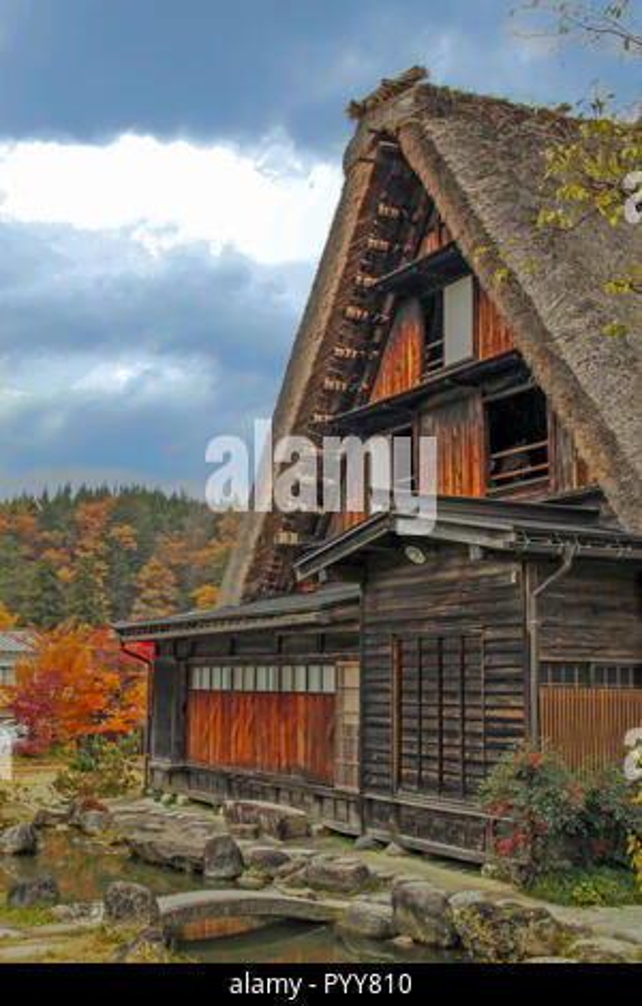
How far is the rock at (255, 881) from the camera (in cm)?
1054.7
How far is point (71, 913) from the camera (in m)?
8.766
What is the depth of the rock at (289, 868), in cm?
1079.7
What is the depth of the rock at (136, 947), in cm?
701.2
